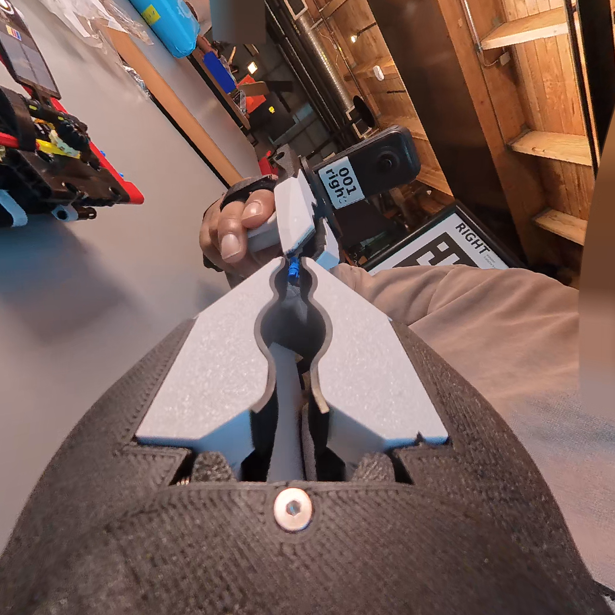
1. For this photo, is the surface at (555,223) or the surface at (534,435) closer to the camera? Reply in plain English.
I'd say the surface at (534,435).
2. please estimate depth for the surface at (109,548)
Reply in plain English.
1.8 inches, roughly.
3. Of the surface at (438,578) and the surface at (553,471), which sits deeper in the scene? Reply in plain English.
The surface at (553,471).
4. Can you measure the surface at (555,223) to the surface at (553,471)? Reply in plain English.
Straight line: 206.0 inches.
5. Any idea how far the surface at (109,548) is from the surface at (411,516)? Reply in plain English.
About 1.8 inches.
